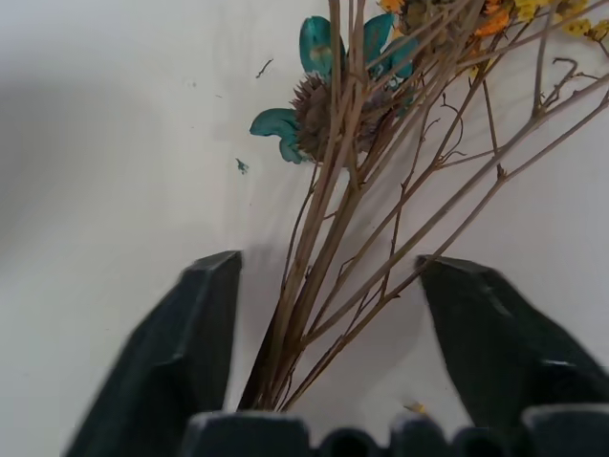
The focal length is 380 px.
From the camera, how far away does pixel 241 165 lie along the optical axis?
13.5cm

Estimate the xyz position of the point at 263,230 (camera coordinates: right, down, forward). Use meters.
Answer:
(-0.014, 0.001, 0.126)

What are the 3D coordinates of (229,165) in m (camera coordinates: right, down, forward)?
(-0.027, -0.022, 0.135)

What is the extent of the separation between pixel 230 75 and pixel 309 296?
0.10 m

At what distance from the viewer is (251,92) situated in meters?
0.14

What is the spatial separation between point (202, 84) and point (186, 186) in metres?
0.04

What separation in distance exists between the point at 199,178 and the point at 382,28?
79 mm

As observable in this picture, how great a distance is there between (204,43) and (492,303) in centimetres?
13.8

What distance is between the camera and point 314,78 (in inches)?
4.57

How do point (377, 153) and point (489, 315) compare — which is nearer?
point (489, 315)

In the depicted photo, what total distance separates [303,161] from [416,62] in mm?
47

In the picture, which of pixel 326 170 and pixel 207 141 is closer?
pixel 326 170

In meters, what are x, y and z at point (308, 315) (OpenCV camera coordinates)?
(0.001, 0.022, 0.094)

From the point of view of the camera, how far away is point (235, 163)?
13.5cm

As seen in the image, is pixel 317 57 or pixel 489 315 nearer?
pixel 489 315

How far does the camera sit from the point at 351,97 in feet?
0.33

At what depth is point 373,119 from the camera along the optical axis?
0.11 m

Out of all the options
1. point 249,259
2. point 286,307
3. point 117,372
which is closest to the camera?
point 117,372

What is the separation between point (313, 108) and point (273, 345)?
0.07m

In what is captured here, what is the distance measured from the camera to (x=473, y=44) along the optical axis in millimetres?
122

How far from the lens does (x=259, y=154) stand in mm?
135

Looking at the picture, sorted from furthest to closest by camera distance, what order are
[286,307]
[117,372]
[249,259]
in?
[249,259]
[286,307]
[117,372]

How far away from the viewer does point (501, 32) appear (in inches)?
4.91
